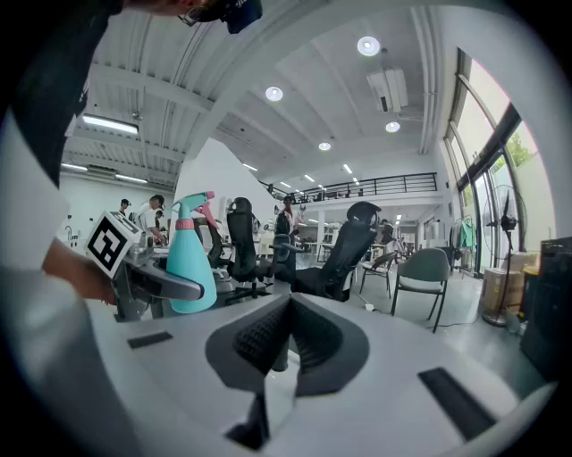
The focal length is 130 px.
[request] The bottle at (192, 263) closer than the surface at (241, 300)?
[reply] Yep.
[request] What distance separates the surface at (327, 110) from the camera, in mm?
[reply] 3180 millimeters.
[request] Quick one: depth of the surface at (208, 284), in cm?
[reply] I'd say 19.6 centimeters.
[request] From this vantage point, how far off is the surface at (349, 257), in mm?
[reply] Close to 985 millimeters.
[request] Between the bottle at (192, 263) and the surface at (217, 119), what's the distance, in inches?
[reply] Estimated: 89.0 inches.
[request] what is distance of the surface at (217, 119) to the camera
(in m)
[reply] 1.492 meters, roughly.
